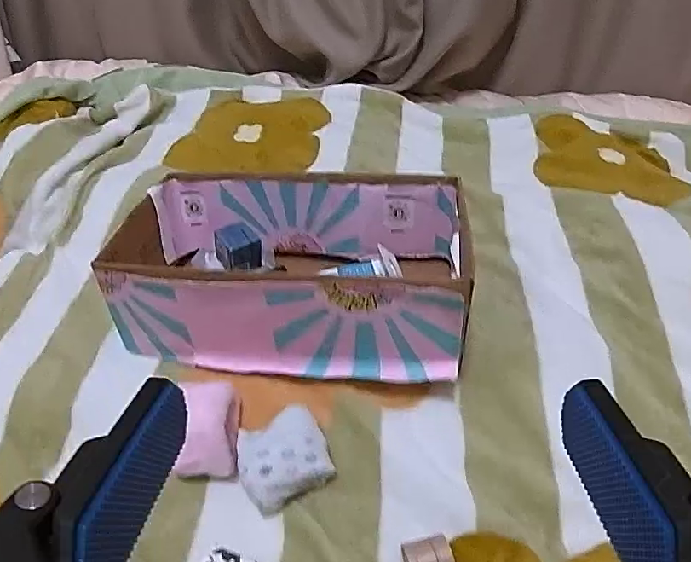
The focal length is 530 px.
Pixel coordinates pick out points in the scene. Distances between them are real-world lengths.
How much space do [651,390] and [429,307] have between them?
0.215m

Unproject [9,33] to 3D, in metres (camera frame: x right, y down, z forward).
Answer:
(-0.875, -0.613, 1.033)

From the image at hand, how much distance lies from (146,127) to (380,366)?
632 mm

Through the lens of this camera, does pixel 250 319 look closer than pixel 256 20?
Yes

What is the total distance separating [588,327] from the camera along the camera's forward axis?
443 millimetres

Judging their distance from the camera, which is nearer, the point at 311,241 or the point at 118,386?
the point at 118,386

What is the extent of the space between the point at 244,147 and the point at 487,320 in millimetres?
454

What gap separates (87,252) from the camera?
579 millimetres

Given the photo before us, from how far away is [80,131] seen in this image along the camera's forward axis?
736 mm

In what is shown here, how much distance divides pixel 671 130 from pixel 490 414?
0.648m

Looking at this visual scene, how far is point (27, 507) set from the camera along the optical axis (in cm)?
6.7

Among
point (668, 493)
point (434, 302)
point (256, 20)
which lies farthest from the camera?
point (256, 20)

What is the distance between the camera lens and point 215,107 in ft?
2.761

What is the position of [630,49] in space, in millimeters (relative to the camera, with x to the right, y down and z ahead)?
(544, -434, 820)

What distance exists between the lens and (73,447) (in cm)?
37.9

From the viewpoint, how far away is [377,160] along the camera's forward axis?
70.2 centimetres

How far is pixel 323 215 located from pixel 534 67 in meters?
0.650

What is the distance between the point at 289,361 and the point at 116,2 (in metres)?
0.954

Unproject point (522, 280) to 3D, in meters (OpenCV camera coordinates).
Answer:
(0.174, 0.001, 0.497)

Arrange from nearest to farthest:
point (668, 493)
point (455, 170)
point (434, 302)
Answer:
point (668, 493) → point (434, 302) → point (455, 170)

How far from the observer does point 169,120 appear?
2.725ft

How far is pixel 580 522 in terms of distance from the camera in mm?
318

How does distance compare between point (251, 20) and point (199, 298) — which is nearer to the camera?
point (199, 298)
